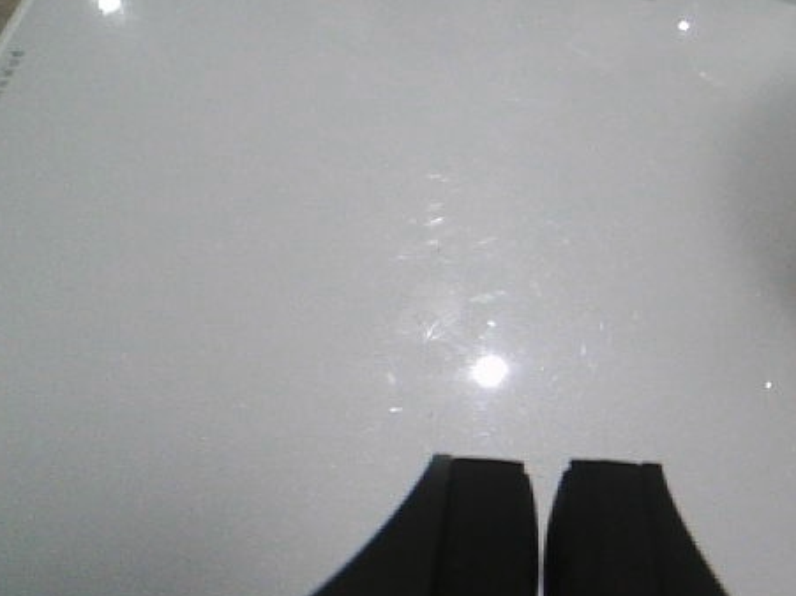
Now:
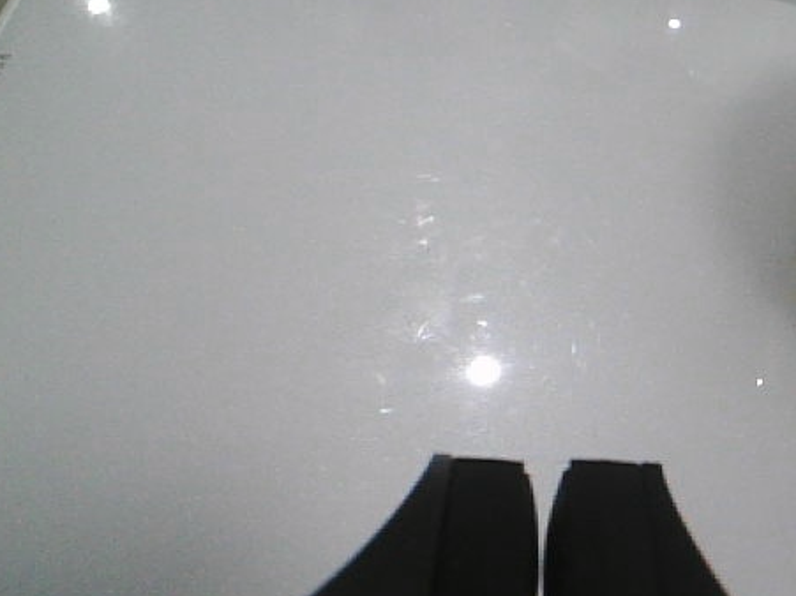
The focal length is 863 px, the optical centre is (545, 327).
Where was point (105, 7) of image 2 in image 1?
[117, 5]
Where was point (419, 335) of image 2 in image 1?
[429, 335]
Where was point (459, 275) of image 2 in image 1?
[469, 276]
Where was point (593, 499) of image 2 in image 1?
on the gripper
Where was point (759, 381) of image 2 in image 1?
[768, 384]
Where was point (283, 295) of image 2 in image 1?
[293, 293]
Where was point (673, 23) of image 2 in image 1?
[683, 25]
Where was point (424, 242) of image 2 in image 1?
[435, 242]
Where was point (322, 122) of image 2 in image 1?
[333, 121]
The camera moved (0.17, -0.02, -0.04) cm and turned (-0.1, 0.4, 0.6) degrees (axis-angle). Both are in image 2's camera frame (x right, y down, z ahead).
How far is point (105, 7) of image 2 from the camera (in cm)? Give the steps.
Same point in image 1: (117, 5)
Lens distortion: small
Corrected for the turn = (117, 5) rotated by (0.1, -0.4, -0.6) degrees = (106, 7)
Parallax in x = 106 − 105 = 1 px, too small to triangulate
Depth by eye ≈ 53.9 cm
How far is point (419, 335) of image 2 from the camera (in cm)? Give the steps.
Same point in image 1: (429, 335)
Lens distortion: small
Corrected for the turn = (429, 335) rotated by (0.1, -0.4, -0.6) degrees = (423, 335)
Parallax in x = 423 − 419 = 4 px, too small to triangulate
Depth by eye ≈ 41.5 cm
